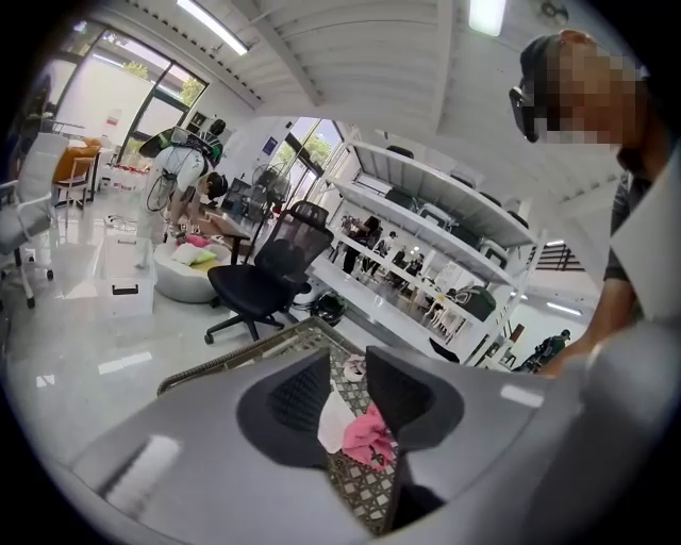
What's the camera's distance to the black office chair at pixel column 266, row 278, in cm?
118.3 cm
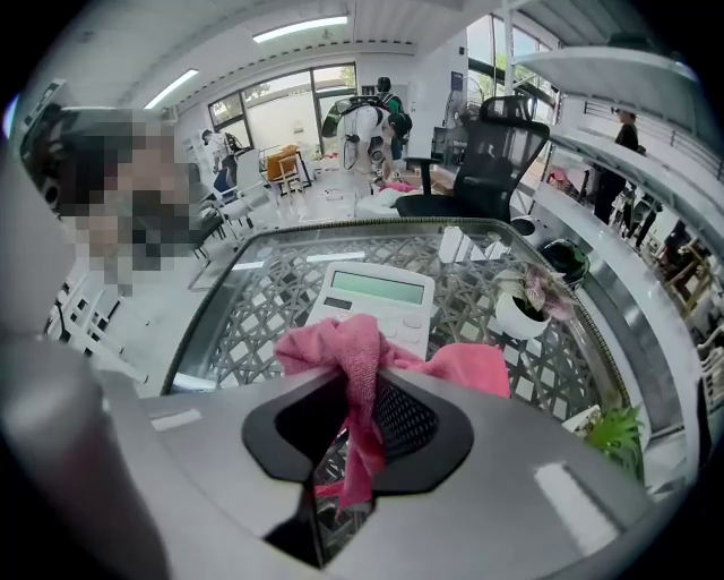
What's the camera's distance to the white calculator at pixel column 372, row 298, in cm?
16.8 cm
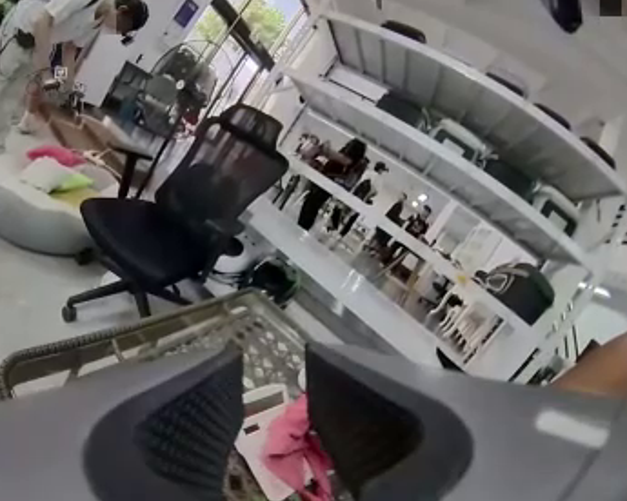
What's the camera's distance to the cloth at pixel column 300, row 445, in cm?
34.2 cm
